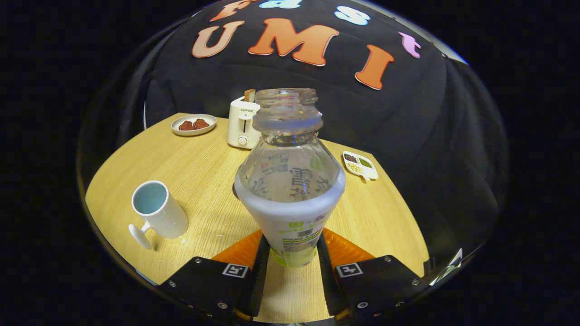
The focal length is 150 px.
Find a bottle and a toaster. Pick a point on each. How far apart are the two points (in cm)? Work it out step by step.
Bottle: pixel (290, 181), depth: about 6.7 cm
Toaster: pixel (243, 124), depth: about 38.1 cm
Offset across the image: about 20.6 cm
Depth offset = 38.1 - 6.7 = 31.4 cm
Distance = sqrt(offset across the image^2 + depth offset^2) = sqrt(20.6^2 + 31.4^2) = 37.6 cm
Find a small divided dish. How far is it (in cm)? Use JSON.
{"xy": [361, 165], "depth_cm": 53.3}
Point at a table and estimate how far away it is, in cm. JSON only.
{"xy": [209, 163], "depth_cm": 36.1}
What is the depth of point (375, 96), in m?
0.532
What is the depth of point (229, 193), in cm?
30.1
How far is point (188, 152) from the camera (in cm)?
37.2
